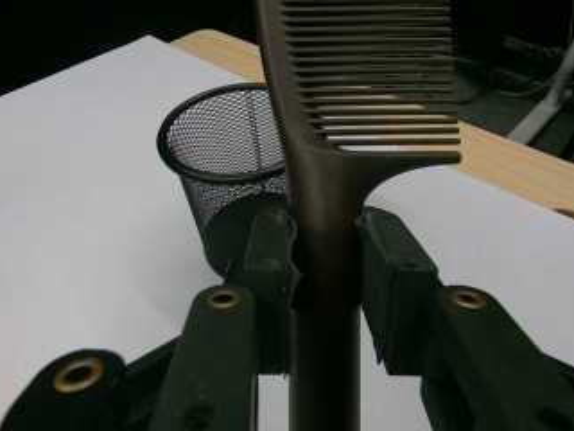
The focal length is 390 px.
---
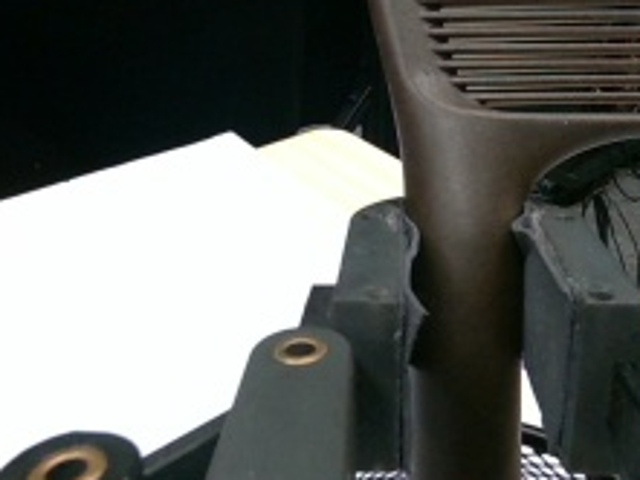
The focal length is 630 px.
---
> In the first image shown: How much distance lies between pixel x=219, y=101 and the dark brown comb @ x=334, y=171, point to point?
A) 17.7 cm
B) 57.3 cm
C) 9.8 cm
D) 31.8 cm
A) 17.7 cm
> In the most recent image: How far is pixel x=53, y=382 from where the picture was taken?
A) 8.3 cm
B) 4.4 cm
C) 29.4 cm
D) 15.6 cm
C) 29.4 cm
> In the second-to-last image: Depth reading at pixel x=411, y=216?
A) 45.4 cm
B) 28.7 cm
B) 28.7 cm
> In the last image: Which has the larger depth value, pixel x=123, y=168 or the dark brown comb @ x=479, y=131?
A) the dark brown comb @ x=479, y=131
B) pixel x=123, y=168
B) pixel x=123, y=168
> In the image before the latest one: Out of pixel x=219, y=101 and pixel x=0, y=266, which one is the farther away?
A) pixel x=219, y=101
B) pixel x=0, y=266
B) pixel x=0, y=266
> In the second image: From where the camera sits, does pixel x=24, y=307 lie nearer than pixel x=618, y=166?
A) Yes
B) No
A) Yes
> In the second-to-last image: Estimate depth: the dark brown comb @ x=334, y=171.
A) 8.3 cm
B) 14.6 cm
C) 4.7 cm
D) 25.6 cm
A) 8.3 cm
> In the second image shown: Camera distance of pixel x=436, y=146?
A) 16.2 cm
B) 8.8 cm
B) 8.8 cm
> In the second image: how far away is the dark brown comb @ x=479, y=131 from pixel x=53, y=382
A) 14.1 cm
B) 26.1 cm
B) 26.1 cm
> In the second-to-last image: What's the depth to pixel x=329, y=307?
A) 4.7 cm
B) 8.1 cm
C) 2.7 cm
B) 8.1 cm
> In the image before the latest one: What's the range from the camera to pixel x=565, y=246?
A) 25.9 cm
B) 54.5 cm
A) 25.9 cm
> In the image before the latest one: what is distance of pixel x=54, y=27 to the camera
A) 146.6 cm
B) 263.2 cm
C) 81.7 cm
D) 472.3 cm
C) 81.7 cm
